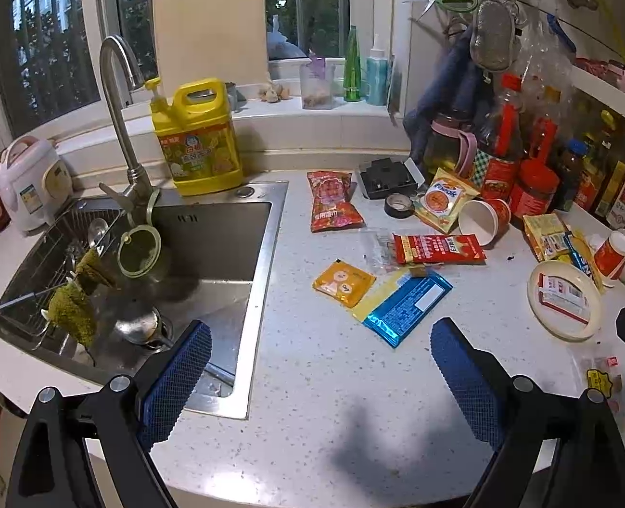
Q1. Depth to the spot at (531, 204), please. Reply in plain English.
A1. I'd estimate 15.7 in.

Q2. Depth to the spot at (569, 239), please. Reply in plain English.
A2. I'd estimate 14.2 in.

Q3. Depth to the spot at (127, 326), please. Reply in plain English.
A3. I'd estimate 22.7 in.

Q4. Depth to the spot at (213, 276), please. Reply in plain English.
A4. I'd estimate 26.1 in.

